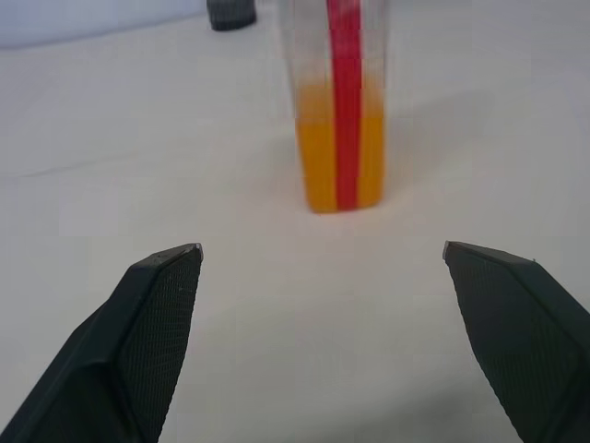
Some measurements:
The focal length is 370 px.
closest to cam between the surface at 525,362 and the surface at 315,139? Answer: the surface at 525,362
From this vantage point, how far off is the surface at 371,185 (mm)? Answer: approximately 197 mm
What's the distance to the surface at 510,389 from the camera position (mm)? Answer: approximately 73 mm
Along the viewing direction, how far away is the surface at 315,48 (mm)? Answer: approximately 157 mm
closer to camera: the surface at 161,277 or the surface at 293,197? Answer: the surface at 161,277
Estimate the distance that separates the surface at 510,389 and the surface at 293,197. Report lengths in mm. Answer: approximately 150 mm
